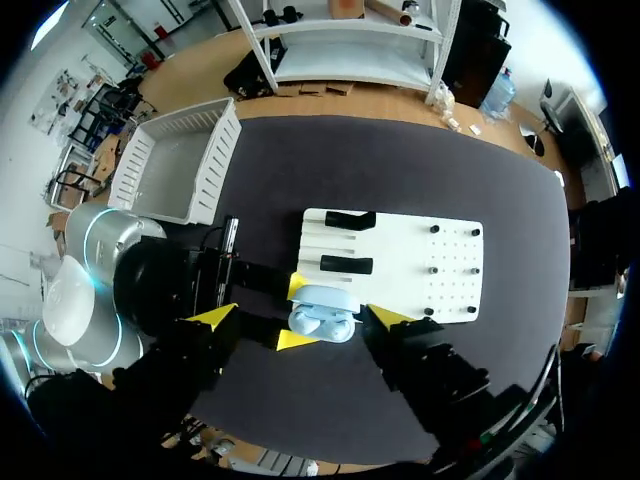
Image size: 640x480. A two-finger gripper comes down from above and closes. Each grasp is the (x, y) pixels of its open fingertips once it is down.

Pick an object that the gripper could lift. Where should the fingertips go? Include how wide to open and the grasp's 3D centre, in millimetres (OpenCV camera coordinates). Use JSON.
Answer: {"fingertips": [[349, 237], [350, 208]], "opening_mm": 42, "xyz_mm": [59, -14, 292]}

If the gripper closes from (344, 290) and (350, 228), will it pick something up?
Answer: No

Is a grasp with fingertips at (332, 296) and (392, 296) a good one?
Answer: No

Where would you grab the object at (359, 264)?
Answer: [[321, 251], [372, 277]]

